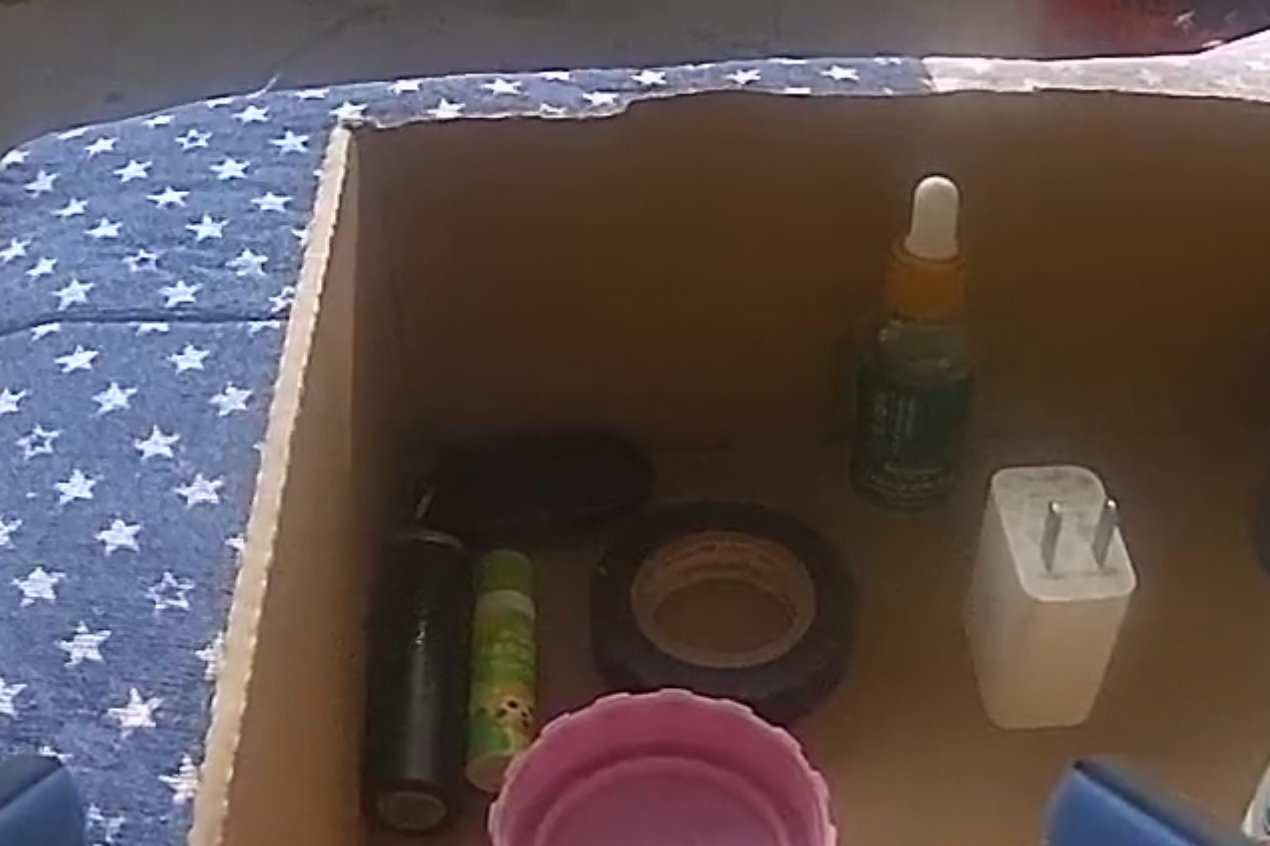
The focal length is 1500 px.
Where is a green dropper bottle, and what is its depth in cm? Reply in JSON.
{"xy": [915, 360], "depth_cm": 41.4}
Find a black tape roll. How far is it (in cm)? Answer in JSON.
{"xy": [725, 597], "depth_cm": 41.7}
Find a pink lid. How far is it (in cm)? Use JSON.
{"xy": [665, 819], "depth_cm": 36.8}
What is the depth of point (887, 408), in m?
0.422
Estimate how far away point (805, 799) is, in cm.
34.7
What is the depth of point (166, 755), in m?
0.378
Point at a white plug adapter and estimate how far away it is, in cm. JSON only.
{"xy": [1051, 591], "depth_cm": 35.7}
